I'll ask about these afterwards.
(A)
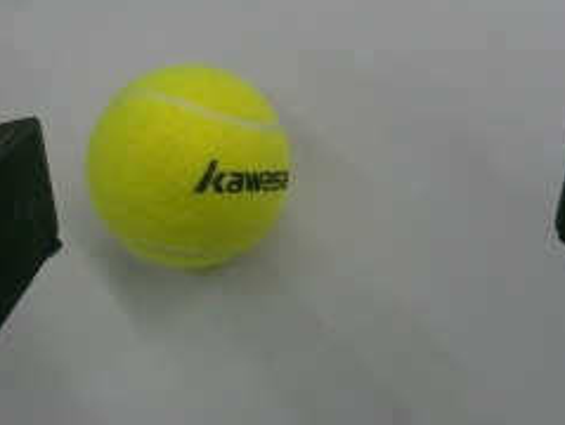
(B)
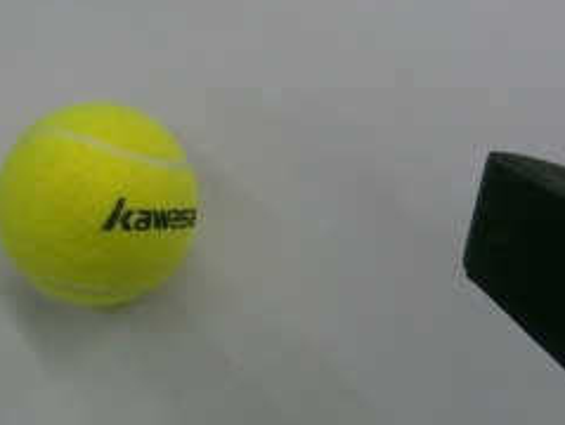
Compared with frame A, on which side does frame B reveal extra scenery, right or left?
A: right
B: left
A: right
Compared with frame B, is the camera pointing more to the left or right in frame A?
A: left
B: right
A: left
